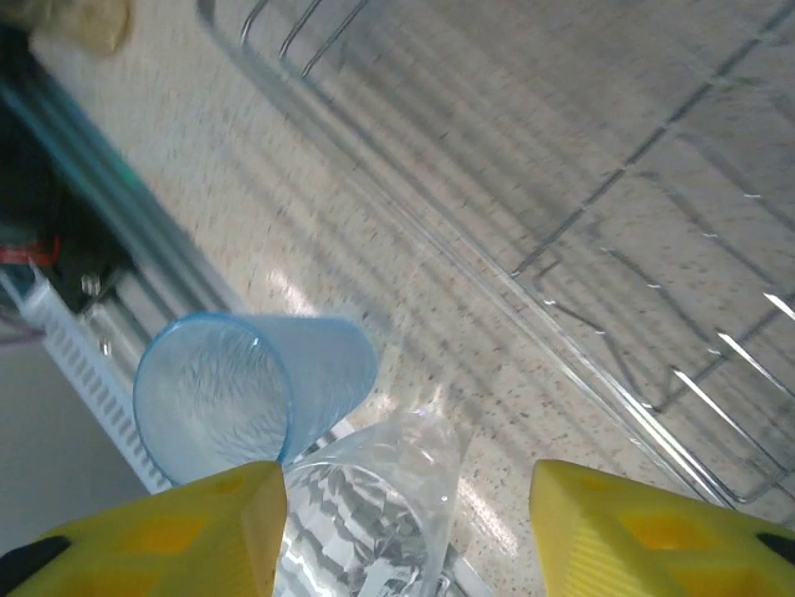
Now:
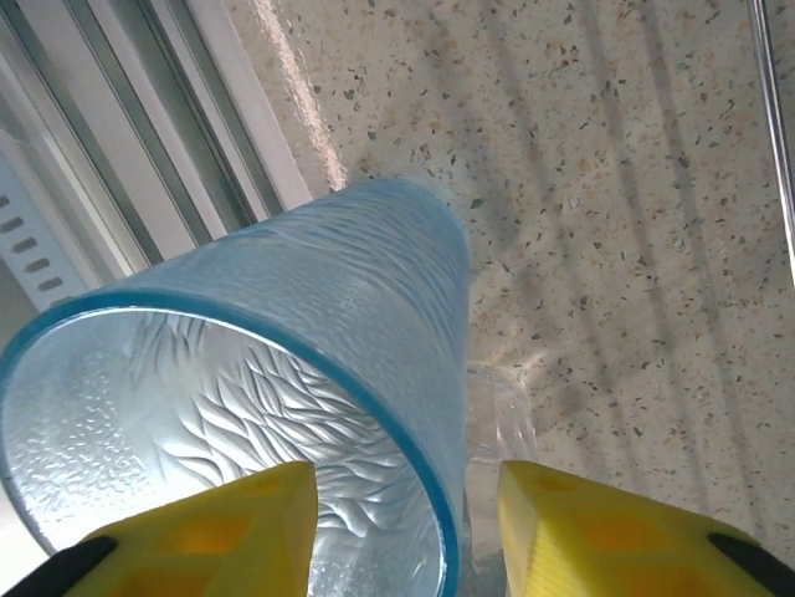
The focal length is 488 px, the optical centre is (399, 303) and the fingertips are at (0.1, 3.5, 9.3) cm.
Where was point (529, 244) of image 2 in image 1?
[400, 325]
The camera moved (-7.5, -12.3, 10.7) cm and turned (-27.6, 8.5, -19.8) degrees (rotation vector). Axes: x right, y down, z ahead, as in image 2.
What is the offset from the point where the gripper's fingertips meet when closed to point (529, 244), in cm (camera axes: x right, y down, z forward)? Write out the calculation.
Same point in image 1: (400, 325)
Lens distortion: small
Without the rotation = (400, 325) rotated by (27.6, -8.5, 19.8) degrees = (359, 64)
Parallax in y = 64 − 244 = -180 px
Pixels from centre = 64 − 303 = -239 px
Depth = (focal length × move down − pixels from centre × move ahead) ÷ parallax = (488 × (-12.3) − (-239) × 10.7) ÷ (-180) = (-6002.4 − (-2557.3)) ÷ (-180) = -3445.1 ÷ (-180) = 19.1 cm
Right of the camera = (x − centre x) × depth ÷ focal length = (529 − 399) × 19.1 ÷ 488 = 5.1 cm
Down from the camera = (y − centre y) × depth ÷ focal length = (244 − 303) × 19.1 ÷ 488 = -2.3 cm
Offset = (right, down, depth) − fingertips = (5.1, -2.3, 19.1) − (0.1, 3.5, 9.3) = (5.0, -5.8, 9.8) cm
Between the fingers? no
